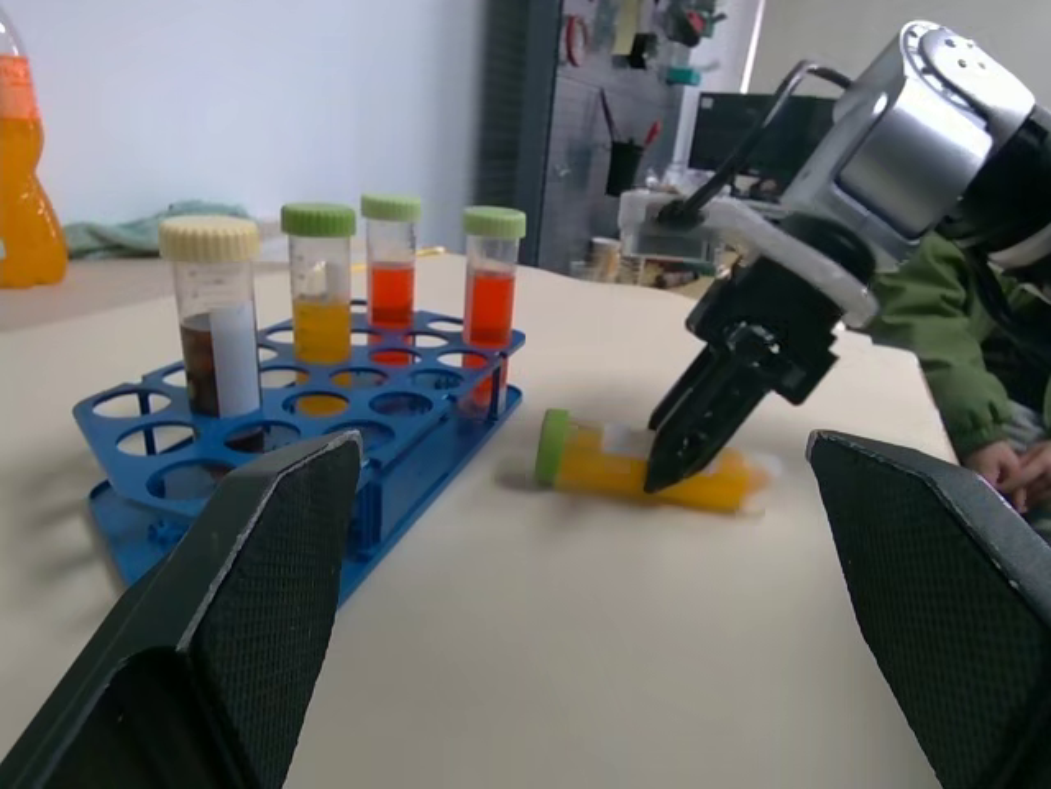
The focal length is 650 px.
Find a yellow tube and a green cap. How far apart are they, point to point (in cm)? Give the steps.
Yellow tube: pixel (582, 456), depth ≈ 31.9 cm
Green cap: pixel (316, 221), depth ≈ 29.1 cm
Difference in the image plane ≈ 16.4 cm
Depth difference = 31.9 − 29.1 = 2.8 cm
Total distance = √(difference in the image plane² + depth difference²) = √(16.4² + 2.8²) = 16.6 cm
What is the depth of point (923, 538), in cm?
7.3
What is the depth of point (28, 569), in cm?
22.9
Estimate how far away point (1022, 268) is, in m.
0.305
